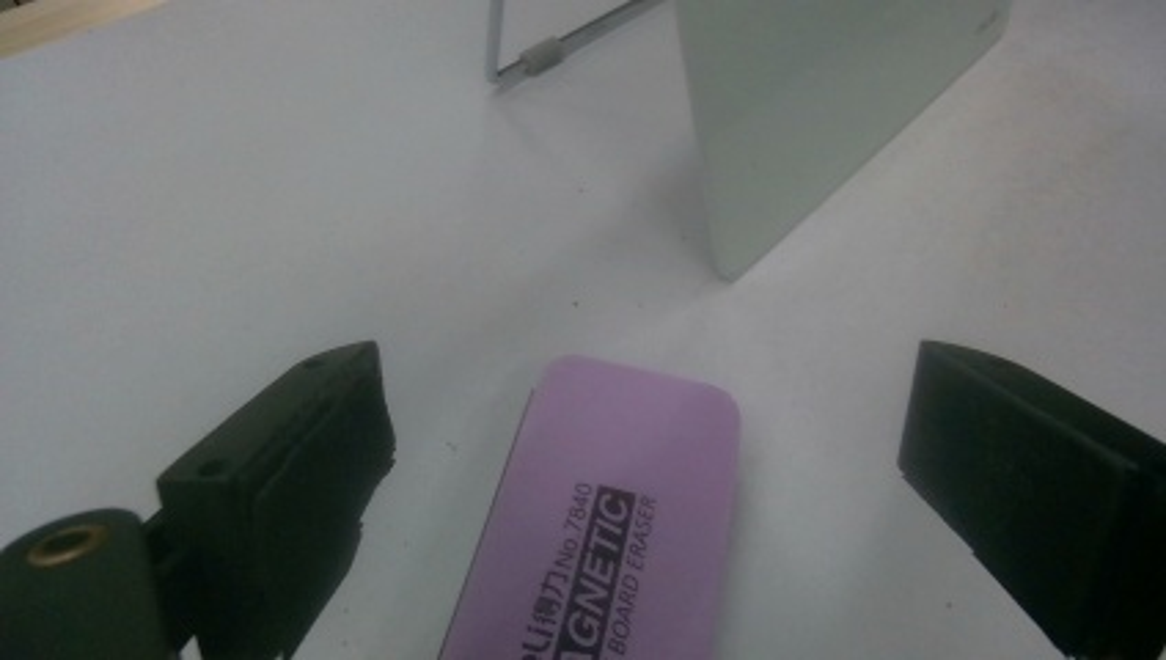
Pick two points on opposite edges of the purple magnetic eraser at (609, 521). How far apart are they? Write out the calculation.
Physical size: about 5.1 cm
Endpoints: (492, 505), (727, 538)
Size in the image = sqrt((727 - 492)^2 + (538 - 505)^2) = 237 px
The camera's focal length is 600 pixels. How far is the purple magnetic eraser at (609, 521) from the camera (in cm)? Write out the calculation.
Depth = focal length * physical size / size in the image = 600 * 5.1 / 237 = 12.9 cm
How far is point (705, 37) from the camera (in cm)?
14.9
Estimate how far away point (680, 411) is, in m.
0.141
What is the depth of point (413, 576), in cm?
14.7
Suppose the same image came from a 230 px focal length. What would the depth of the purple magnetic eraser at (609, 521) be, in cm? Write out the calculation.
Depth = focal length * physical size / size in the image = 230 * 5.1 / 237 = 4.9 cm
